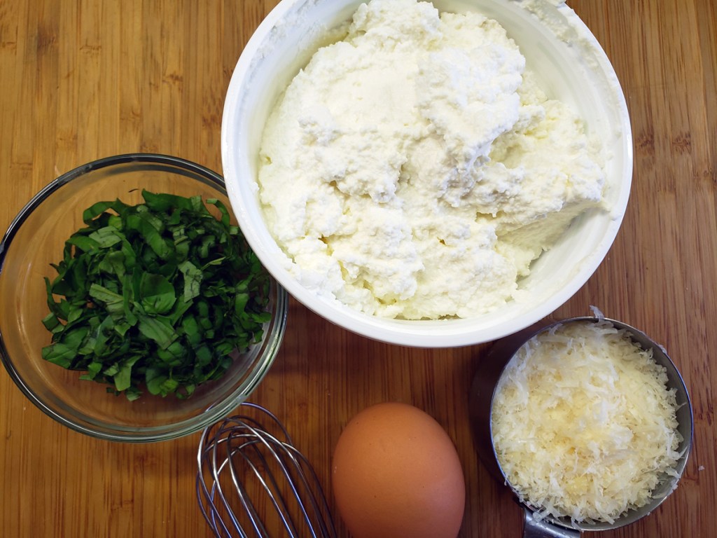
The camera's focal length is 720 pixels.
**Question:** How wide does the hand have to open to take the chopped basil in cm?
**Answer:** Approximately 6.8 cm

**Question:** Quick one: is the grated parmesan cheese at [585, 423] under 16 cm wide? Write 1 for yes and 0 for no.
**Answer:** 1

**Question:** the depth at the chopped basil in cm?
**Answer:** Approximately 21.5 cm

